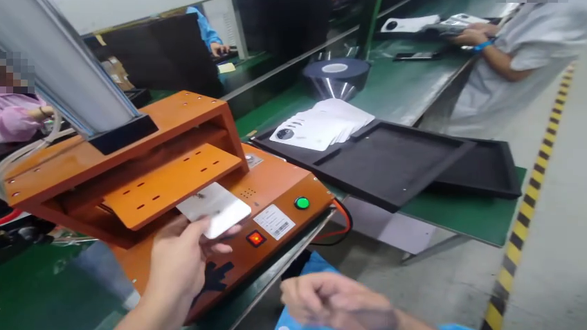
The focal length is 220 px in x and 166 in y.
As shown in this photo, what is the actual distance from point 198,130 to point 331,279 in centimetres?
32.2

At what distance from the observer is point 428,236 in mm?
1153

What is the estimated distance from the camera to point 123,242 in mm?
298

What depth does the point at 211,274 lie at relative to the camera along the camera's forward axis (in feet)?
0.975

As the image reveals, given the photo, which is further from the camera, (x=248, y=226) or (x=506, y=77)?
(x=506, y=77)

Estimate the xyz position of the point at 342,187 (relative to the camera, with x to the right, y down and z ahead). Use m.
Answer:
(0.100, 0.066, 0.518)

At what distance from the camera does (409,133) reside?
0.678m

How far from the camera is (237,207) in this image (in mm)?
286

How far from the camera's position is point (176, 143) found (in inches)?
11.71

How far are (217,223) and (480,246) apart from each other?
1.436m

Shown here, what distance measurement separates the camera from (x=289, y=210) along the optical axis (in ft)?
1.294

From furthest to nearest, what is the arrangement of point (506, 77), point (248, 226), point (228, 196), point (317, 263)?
1. point (506, 77)
2. point (317, 263)
3. point (248, 226)
4. point (228, 196)

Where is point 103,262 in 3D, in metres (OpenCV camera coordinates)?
(-0.386, 0.265, 0.361)

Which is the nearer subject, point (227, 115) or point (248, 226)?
point (227, 115)

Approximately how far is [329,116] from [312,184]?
0.375 metres

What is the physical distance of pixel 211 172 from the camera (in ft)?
0.831

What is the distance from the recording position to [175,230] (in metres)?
0.246

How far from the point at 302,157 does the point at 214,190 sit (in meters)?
0.312

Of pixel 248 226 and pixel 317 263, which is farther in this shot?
pixel 317 263

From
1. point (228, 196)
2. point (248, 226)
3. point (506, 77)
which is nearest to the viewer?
point (228, 196)

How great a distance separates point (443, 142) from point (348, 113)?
0.812 feet

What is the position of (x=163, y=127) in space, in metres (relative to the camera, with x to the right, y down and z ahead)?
(-0.160, -0.064, 0.252)

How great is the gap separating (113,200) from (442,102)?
1.417 meters
